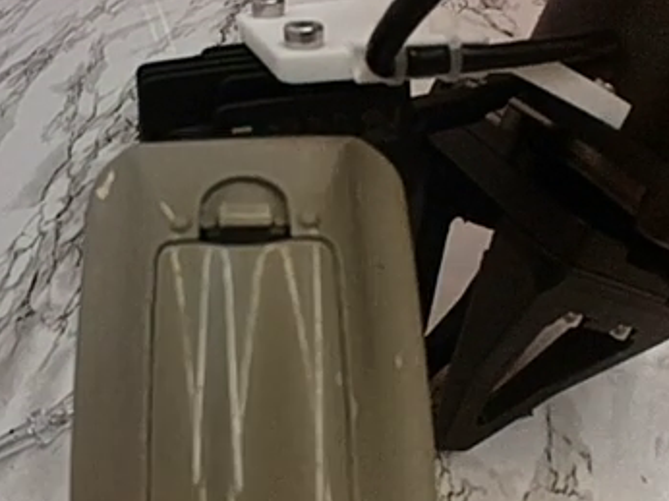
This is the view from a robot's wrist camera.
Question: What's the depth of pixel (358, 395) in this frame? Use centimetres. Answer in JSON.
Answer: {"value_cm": 7.8}

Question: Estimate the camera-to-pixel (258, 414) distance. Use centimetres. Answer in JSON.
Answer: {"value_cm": 7.5}

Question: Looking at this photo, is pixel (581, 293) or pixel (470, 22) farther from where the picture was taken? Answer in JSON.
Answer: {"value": "pixel (470, 22)"}

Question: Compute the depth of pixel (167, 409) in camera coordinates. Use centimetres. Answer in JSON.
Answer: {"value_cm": 7.5}

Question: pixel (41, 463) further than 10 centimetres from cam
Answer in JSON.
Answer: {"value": true}

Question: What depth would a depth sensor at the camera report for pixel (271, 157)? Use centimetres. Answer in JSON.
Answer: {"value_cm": 9.2}

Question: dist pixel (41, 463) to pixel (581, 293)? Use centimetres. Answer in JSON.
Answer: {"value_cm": 18.7}

